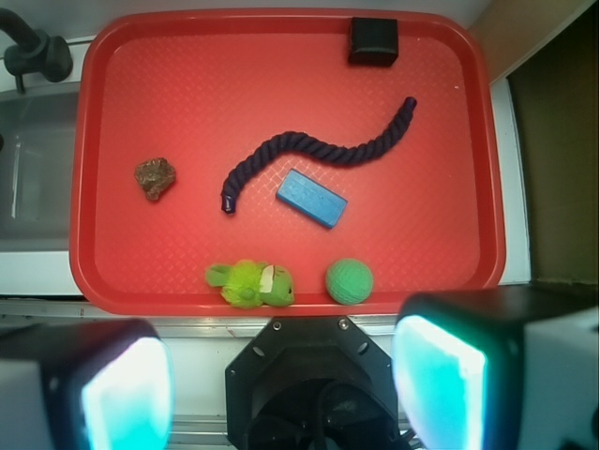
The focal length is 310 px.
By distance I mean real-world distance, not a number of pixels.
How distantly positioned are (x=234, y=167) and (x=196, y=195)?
0.045 metres

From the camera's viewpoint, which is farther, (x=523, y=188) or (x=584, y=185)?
(x=523, y=188)

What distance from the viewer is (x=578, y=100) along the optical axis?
0.233 m

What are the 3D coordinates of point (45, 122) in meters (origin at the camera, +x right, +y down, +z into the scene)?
(-0.244, -0.109, 0.295)

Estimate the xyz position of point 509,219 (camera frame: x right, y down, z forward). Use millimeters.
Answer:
(223, -10, 294)

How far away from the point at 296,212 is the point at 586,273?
10.36 inches

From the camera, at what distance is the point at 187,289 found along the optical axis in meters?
0.282

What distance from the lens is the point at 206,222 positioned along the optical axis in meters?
0.287

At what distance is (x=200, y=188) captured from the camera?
0.289 meters

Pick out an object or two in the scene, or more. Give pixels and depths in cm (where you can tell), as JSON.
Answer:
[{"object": "rock", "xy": [154, 178], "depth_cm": 26.7}, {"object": "rope", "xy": [320, 154]}]

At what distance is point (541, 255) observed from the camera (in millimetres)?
285

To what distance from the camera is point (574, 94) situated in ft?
0.773

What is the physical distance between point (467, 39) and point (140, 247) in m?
0.385

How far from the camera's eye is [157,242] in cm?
28.4

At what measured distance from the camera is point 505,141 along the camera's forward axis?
0.301m

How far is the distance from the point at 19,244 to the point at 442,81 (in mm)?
453
